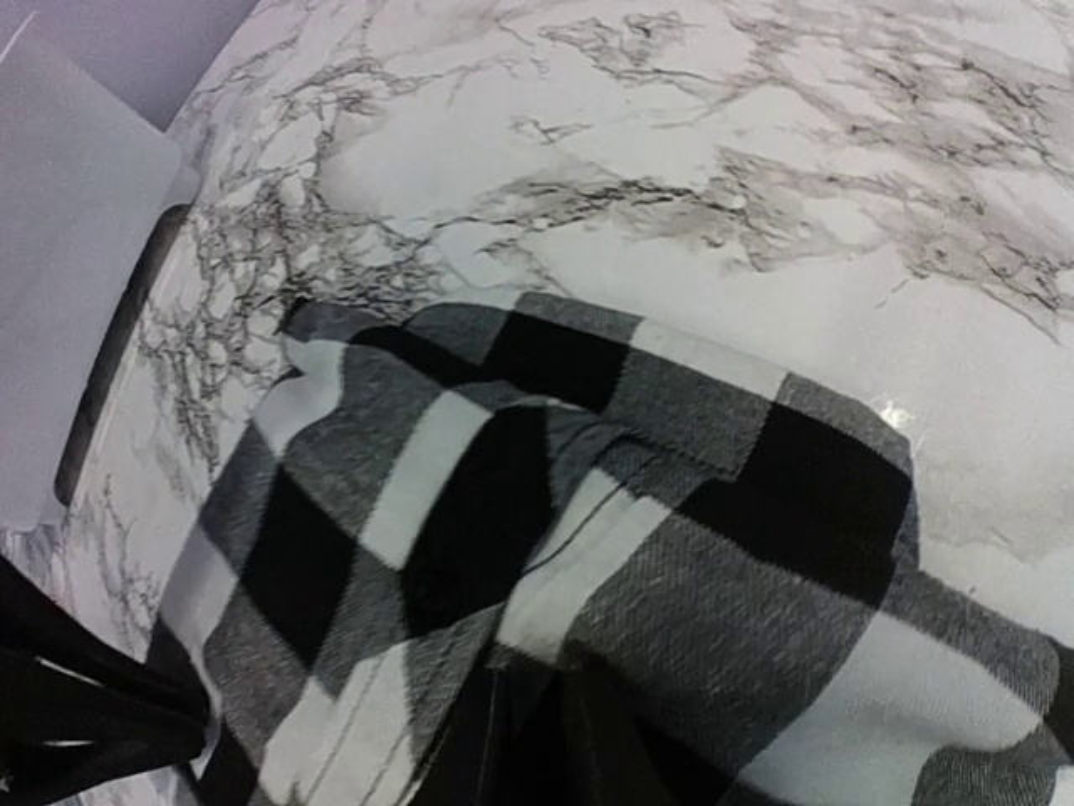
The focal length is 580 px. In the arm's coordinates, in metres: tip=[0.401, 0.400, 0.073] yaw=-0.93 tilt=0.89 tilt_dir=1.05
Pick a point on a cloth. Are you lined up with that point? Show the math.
Cloth: at (531, 546)
Spot straight below the gripper: (529, 692)
Gap right in the picture ≈ 0.001 m
Gap up in the picture ≈ 0.027 m
Picture right, in the arm's axes = (cos(yaw), sin(yaw)) = (cos(-0.93), sin(-0.93)) = (0.598, -0.802)
Picture up, in the arm's axes = (-sin(yaw), cos(yaw)) = (0.802, 0.598)
Move = gap right × picture right + gap up × picture up = 0.001 × (0.598, -0.802) + 0.027 × (0.802, 0.598) = (0.022, 0.015) m
New position = tip + move = (0.401, 0.400) + (0.022, 0.015) = (0.423, 0.415) m
Length of the move = √(0.022² + 0.015²) = 0.027 m
Lined up (within 0.02 m)? 0.027 ≥ 0.02, so no
